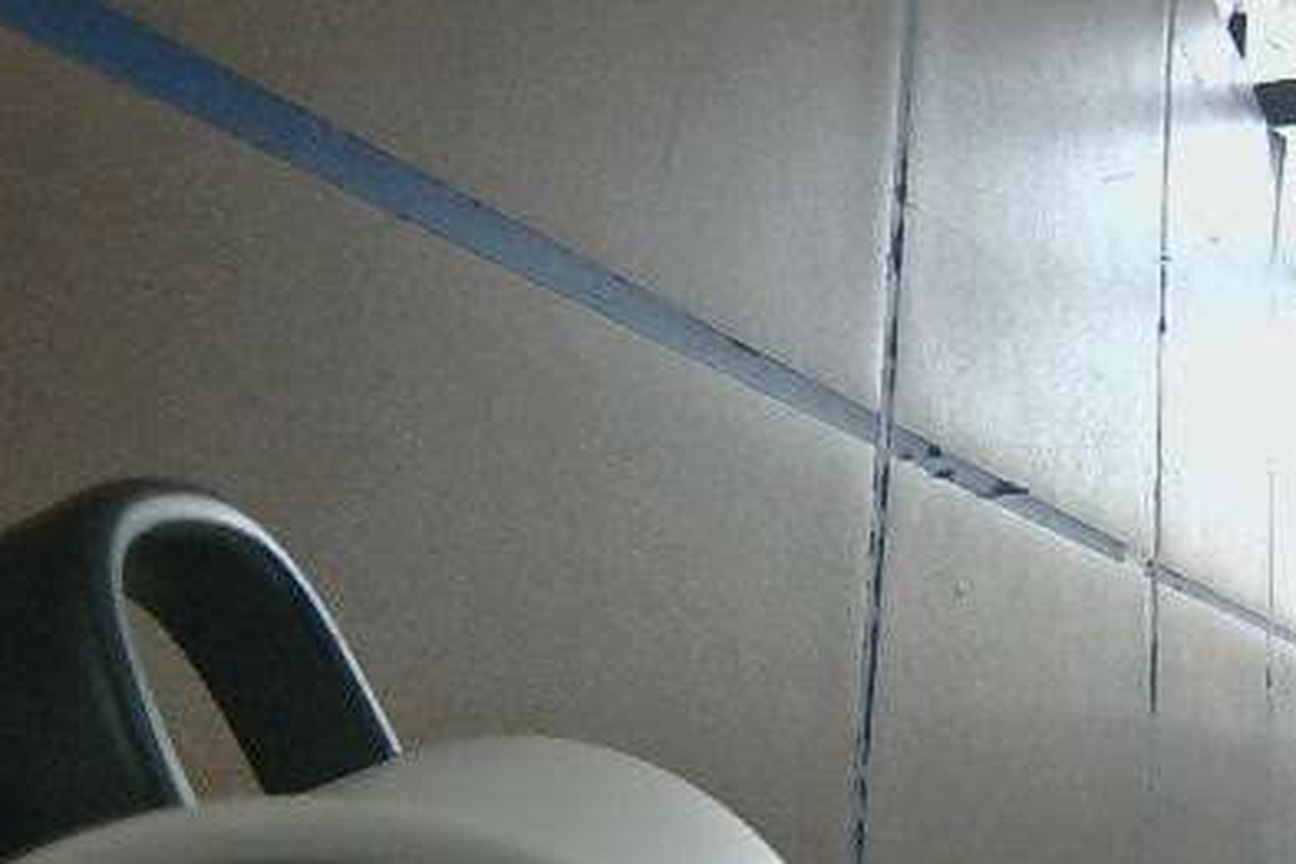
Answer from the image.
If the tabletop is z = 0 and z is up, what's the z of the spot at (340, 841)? about 10 cm
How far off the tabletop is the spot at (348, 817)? about 10 cm
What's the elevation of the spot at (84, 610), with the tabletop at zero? about 7 cm
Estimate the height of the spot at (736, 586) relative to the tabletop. about 0 cm
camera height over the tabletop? about 18 cm
